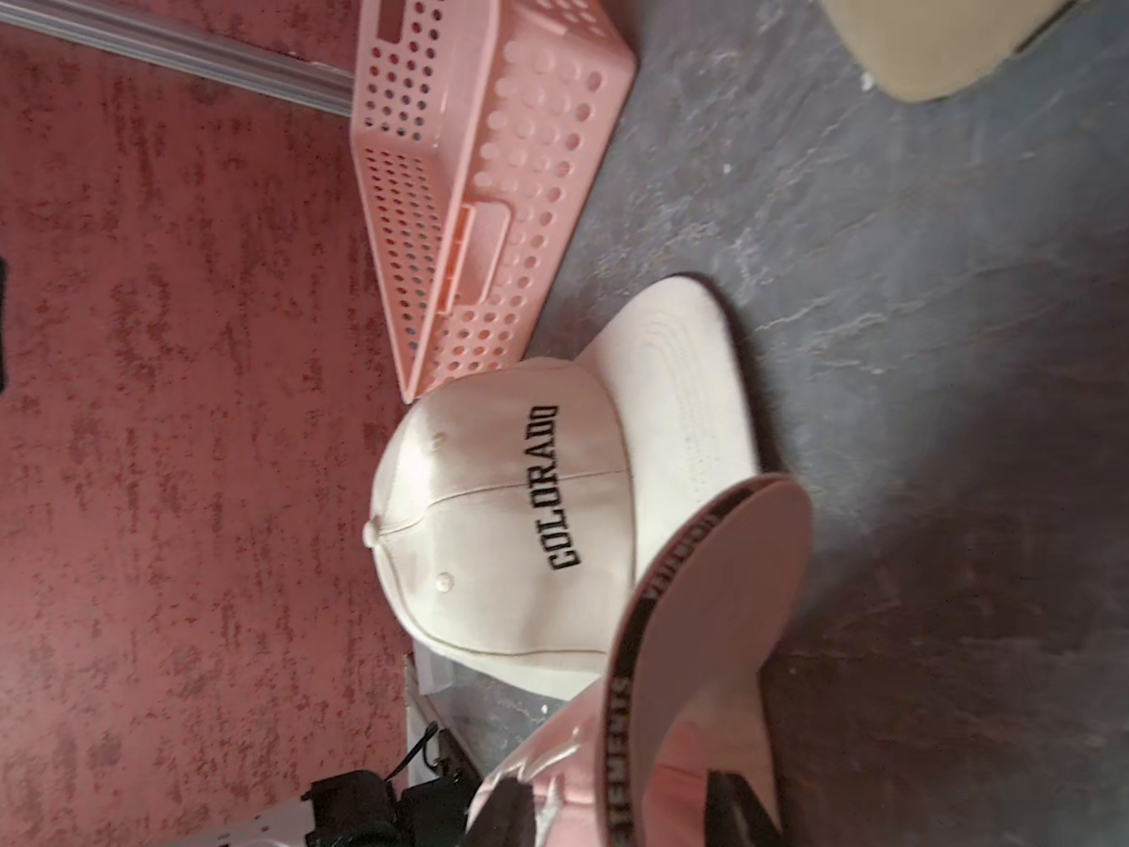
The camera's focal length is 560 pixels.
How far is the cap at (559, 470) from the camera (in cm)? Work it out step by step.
Actual size ≈ 21.4 cm
Endpoints: (425, 644), (703, 286)
Size in the image = √((703 − 425)² + (644 − 286)²) = 453 px
Distance from the camera = focal length × actual size ÷ size in the image = 560 × 21.4 ÷ 453 = 26.5 cm
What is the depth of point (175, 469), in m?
0.681
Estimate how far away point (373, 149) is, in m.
0.555
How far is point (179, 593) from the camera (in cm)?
69.2
